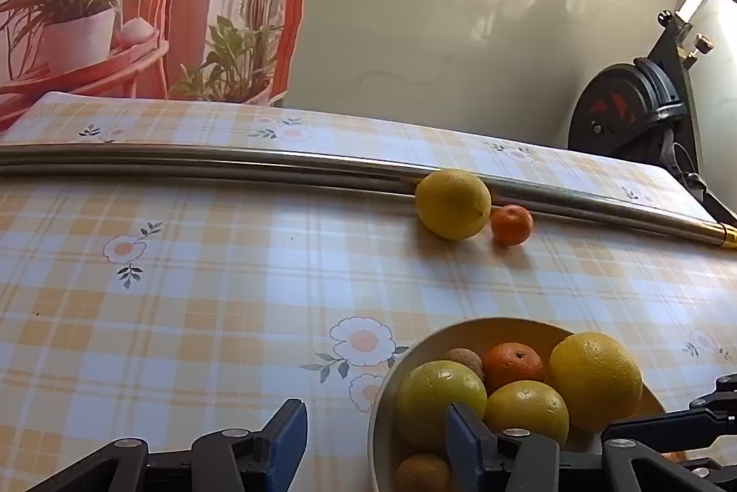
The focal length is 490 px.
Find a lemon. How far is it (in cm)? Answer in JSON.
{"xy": [453, 201], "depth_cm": 35.9}
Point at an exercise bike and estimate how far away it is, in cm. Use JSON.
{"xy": [634, 112], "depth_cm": 116.8}
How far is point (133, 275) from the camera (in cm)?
29.4
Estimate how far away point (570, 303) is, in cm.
36.6
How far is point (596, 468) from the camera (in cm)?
9.1
